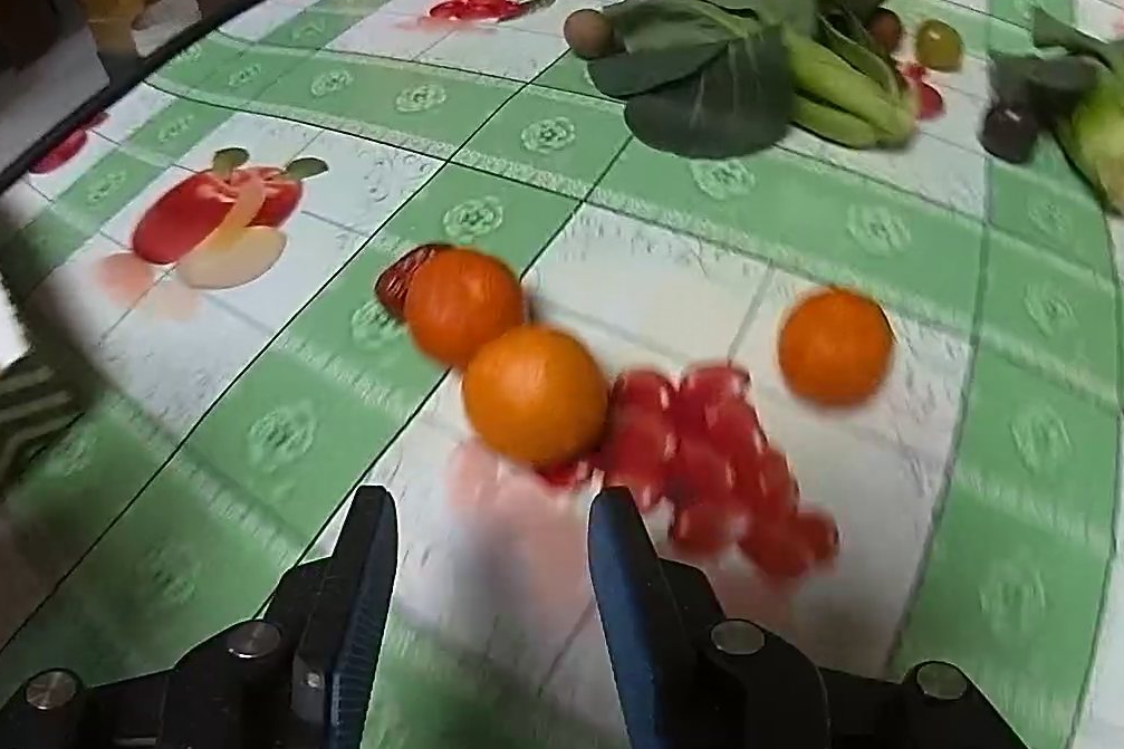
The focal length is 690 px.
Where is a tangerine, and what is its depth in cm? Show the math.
Location: (534, 390)
Opposite edges: (494, 339), (578, 455)
Apparent span = √((578 − 494)² + (455 − 339)²) = 143 px
True span ≈ 3.3 cm
Distance from the camera = focal length × true span ÷ apparent span = 690 × 3.3 ÷ 143 = 15.9 cm
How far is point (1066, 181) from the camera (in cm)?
20.3
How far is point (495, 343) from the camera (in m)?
0.161
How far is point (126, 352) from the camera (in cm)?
22.4
